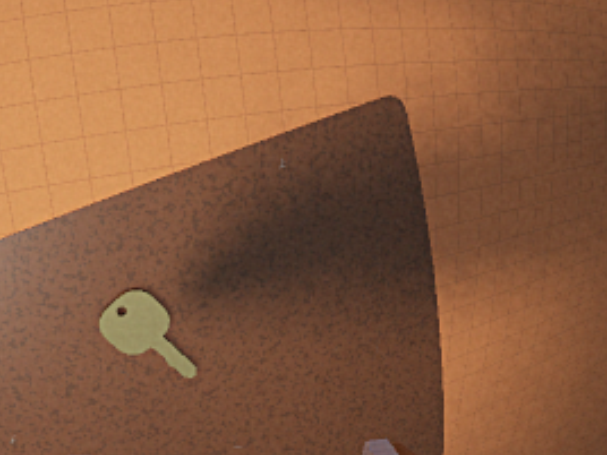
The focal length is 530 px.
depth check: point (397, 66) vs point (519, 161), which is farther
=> point (519, 161)
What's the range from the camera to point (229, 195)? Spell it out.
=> one hundred ninety-four millimetres
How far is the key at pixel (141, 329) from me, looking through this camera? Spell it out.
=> one hundred eighty-eight millimetres
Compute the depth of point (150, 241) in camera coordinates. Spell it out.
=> one hundred eighty-four millimetres
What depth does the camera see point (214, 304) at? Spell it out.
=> two hundred two millimetres
